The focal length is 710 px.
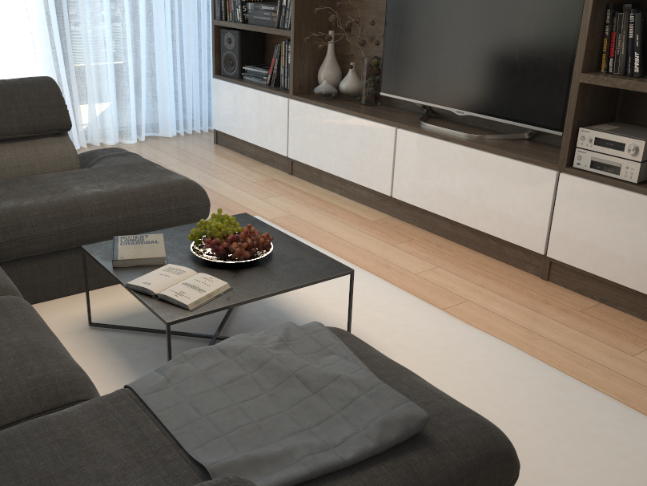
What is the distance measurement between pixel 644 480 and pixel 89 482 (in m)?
1.50

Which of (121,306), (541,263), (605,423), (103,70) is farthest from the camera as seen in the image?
(103,70)

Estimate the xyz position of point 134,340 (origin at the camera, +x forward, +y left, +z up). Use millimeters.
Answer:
(2574, 691, -356)

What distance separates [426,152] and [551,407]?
1693mm

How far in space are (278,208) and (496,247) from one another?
1272 millimetres

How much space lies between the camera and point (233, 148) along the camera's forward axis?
526 cm

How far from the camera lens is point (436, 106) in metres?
3.80

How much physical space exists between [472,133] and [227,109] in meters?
2.16

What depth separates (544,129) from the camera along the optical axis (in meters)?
3.31

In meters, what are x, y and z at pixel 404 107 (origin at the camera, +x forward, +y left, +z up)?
(4.19, -0.48, 0.79)

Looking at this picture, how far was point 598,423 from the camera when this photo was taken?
7.32 feet

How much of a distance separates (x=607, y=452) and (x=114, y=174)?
7.37 ft

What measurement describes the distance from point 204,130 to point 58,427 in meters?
4.50

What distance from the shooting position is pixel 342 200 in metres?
4.25

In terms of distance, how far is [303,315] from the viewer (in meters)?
2.81

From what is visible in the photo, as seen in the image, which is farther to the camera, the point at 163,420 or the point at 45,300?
the point at 45,300

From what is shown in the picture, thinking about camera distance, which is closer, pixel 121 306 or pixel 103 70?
pixel 121 306

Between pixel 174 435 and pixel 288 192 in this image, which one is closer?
pixel 174 435

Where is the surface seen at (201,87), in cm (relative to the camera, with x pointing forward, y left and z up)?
(566, 98, 125)

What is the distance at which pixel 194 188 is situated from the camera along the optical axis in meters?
3.10

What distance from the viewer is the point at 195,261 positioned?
2441mm

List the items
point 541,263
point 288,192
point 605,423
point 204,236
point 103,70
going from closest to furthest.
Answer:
point 605,423
point 204,236
point 541,263
point 288,192
point 103,70

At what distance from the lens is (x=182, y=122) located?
557 cm
